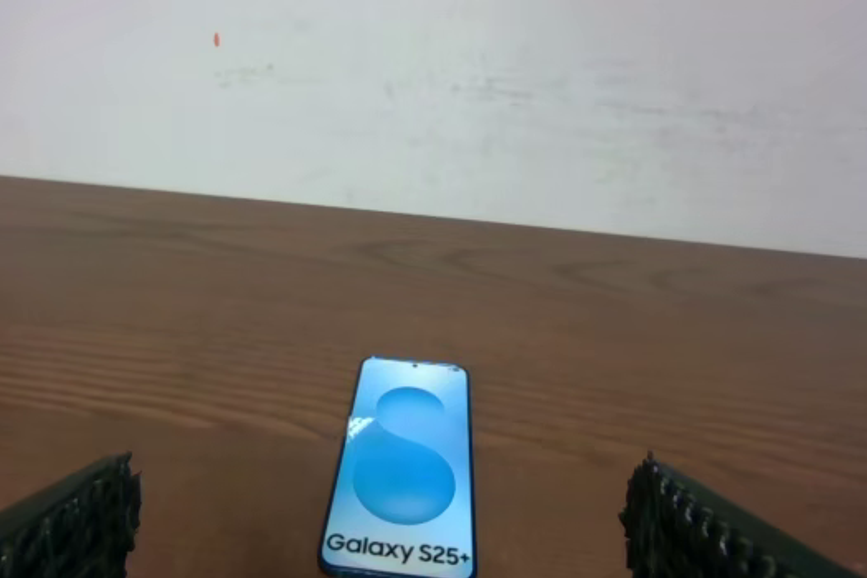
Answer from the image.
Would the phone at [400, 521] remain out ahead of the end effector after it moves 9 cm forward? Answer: yes
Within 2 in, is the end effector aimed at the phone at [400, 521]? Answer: no
